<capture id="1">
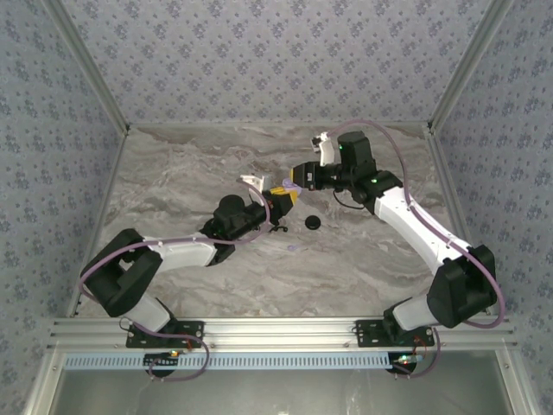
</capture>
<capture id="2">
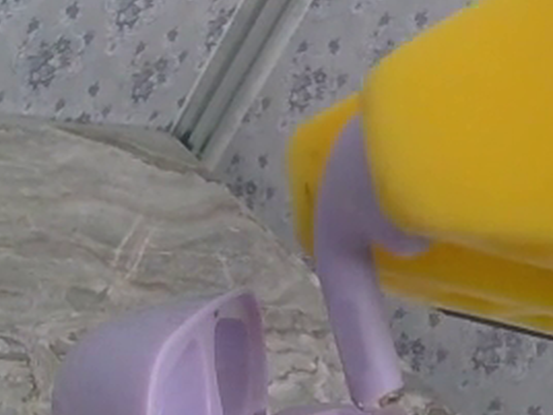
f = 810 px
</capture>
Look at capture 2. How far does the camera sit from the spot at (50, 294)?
46.5 cm
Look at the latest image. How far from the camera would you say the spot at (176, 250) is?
58.8 cm
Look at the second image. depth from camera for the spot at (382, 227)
7.9 cm
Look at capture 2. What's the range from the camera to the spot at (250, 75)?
80.6 cm
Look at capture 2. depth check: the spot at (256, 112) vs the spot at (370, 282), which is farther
the spot at (256, 112)
